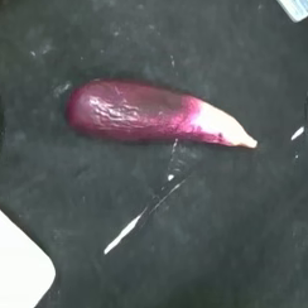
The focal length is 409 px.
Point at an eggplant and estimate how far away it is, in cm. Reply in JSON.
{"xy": [155, 114], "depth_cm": 30.6}
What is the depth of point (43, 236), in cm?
28.4
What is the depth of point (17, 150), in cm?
29.4
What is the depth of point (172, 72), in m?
0.362
